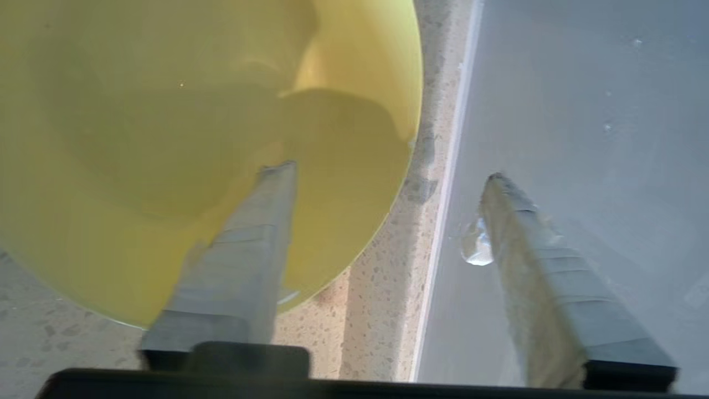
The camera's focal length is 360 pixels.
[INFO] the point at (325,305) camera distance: 0.209 metres.
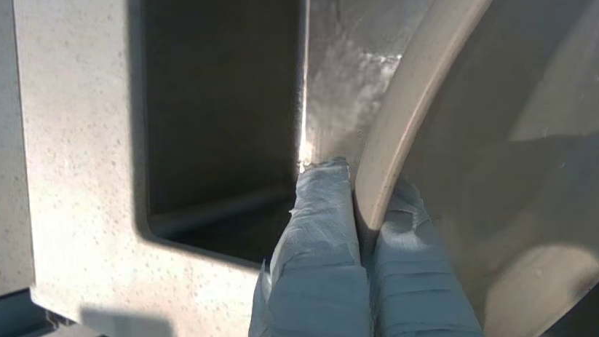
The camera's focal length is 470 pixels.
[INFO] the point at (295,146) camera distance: 0.542 metres.
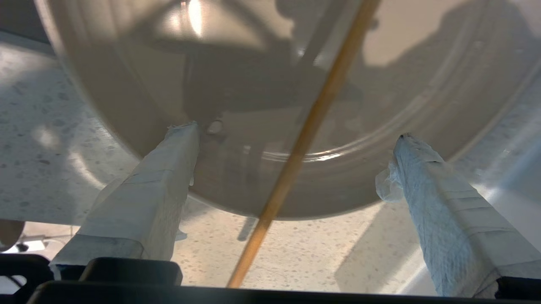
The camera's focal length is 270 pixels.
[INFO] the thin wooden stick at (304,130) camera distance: 0.154 metres.
